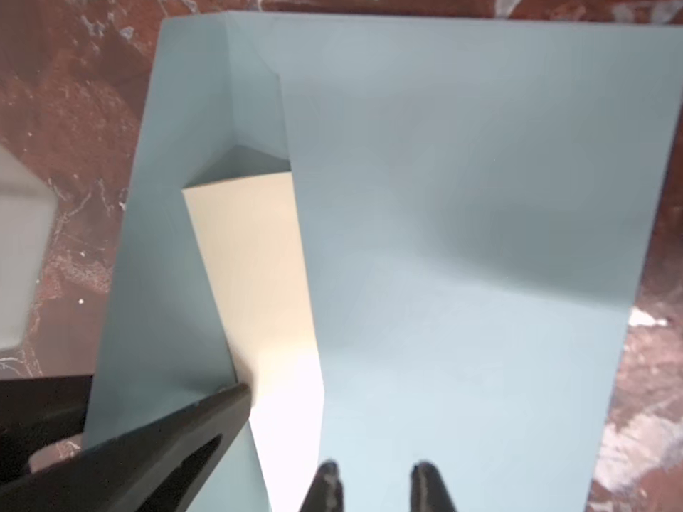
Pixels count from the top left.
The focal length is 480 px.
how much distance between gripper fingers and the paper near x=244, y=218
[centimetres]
7.9 centimetres

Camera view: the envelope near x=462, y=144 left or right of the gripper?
right

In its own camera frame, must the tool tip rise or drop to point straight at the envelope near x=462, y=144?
up

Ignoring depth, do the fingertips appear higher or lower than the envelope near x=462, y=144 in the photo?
lower

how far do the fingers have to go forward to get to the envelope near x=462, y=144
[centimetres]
4.9 centimetres

